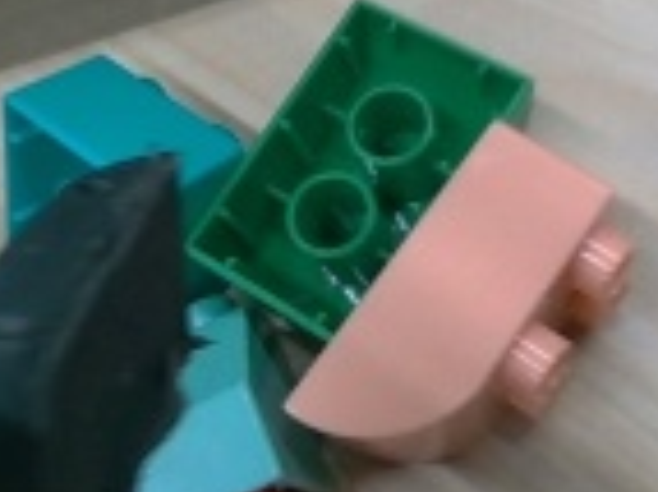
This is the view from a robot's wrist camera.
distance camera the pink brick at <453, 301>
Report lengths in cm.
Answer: 13 cm
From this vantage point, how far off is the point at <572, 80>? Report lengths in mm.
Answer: 168 mm
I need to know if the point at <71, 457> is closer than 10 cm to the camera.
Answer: yes
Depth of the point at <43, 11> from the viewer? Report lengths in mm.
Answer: 176 mm
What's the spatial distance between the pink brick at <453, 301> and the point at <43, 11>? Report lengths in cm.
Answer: 9 cm
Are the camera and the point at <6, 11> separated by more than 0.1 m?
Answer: yes
